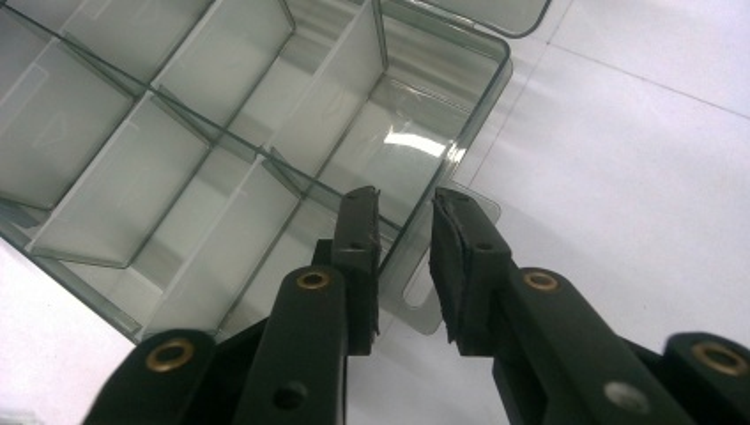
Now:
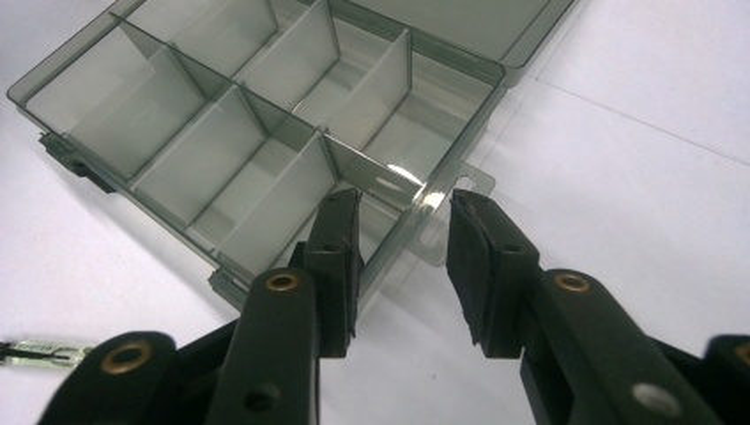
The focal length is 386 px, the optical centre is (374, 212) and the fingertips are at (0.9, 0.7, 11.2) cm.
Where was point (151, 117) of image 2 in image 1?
[62, 130]
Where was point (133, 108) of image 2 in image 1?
[33, 124]
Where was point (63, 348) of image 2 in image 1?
out of view
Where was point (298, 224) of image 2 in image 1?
[257, 257]
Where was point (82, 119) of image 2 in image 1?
out of view
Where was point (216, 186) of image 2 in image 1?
[157, 212]
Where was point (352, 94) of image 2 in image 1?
[311, 87]
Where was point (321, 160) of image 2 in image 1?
[273, 184]
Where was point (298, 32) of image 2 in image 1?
[228, 6]
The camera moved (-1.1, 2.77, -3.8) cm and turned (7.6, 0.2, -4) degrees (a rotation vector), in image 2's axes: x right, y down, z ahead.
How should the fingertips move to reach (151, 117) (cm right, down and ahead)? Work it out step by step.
In image 1: (62, 130)
Lens distortion: small
With the camera's turn undone = (62, 130) rotated by (-7.6, -0.2, 4) degrees = (71, 161)
Disparity in x = 71 - 151 = -80 px
Pixels from centre = 71 - 374 = -303 px
Depth = (focal length × move right - pixels from centre × move ahead) / disparity = (386 × (-1.1) - (-303) × (-3.8)) / (-80) = (-424.6 - 1151.4) / (-80) = -1576 / (-80) = 19.7 cm
Right of the camera = (x - centre x) × depth / focal length = (151 - 374) × 19.7 / 386 = -11.4 cm
Down from the camera = (y - centre y) × depth / focal length = (117 - 212) × 19.7 / 386 = -4.8 cm
Offset = (right, down, depth) - fingertips = (-11.4, -4.8, 19.7) - (0.9, 0.7, 11.2) = (-12.3, -5.5, 8.5) cm
Between the fingers? no
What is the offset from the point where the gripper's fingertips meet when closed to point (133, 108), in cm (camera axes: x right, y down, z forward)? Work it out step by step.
In image 1: (33, 124)
Lens distortion: small
With the camera's turn undone = (33, 124) rotated by (-7.6, -0.2, 4) degrees = (44, 153)
Disparity in x = 44 - 133 = -89 px
Pixels from centre = 44 - 374 = -330 px
Depth = (focal length × move right - pixels from centre × move ahead) / disparity = (386 × (-1.1) - (-330) × (-3.8)) / (-89) = (-424.6 - 1254) / (-89) = -1678.6 / (-89) = 18.9 cm
Right of the camera = (x - centre x) × depth / focal length = (133 - 374) × 18.9 / 386 = -11.8 cm
Down from the camera = (y - centre y) × depth / focal length = (108 - 212) × 18.9 / 386 = -5.1 cm
Offset = (right, down, depth) - fingertips = (-11.8, -5.1, 18.9) - (0.9, 0.7, 11.2) = (-12.7, -5.8, 7.7) cm
Between the fingers? no
